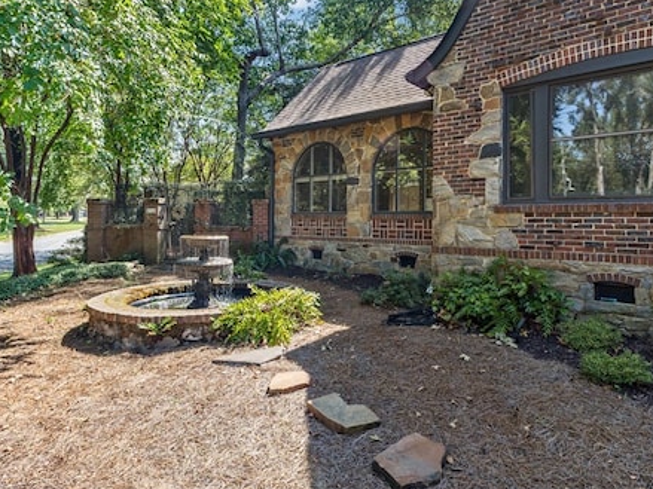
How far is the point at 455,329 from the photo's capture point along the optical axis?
17.0 feet

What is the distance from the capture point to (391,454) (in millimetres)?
2685

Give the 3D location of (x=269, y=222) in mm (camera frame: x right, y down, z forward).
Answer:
(-1336, -557, 10815)

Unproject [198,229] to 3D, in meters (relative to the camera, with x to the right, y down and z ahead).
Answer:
(-3.38, -0.42, 12.09)

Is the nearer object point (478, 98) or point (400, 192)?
point (478, 98)

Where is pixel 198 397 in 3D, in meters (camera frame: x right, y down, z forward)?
(-1.01, 1.22, 3.69)

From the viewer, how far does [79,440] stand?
10.3 ft

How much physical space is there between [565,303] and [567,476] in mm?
3039

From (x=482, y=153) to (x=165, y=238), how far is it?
9126mm

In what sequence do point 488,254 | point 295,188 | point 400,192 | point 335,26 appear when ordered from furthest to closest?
1. point 335,26
2. point 295,188
3. point 400,192
4. point 488,254

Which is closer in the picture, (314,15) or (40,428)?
(40,428)

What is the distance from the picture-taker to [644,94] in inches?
182

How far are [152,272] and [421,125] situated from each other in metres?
6.73

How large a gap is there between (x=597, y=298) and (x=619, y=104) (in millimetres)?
2223

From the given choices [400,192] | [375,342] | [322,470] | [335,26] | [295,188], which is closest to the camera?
[322,470]

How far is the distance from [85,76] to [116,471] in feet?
12.9

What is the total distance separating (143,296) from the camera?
6.72m

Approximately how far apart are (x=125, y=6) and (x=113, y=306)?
12.3 ft

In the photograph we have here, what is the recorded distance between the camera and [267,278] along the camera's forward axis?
8.81 m

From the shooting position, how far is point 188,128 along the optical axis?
571 inches

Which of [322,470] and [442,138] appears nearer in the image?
[322,470]

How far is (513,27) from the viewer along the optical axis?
552cm

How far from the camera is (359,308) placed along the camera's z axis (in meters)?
6.54
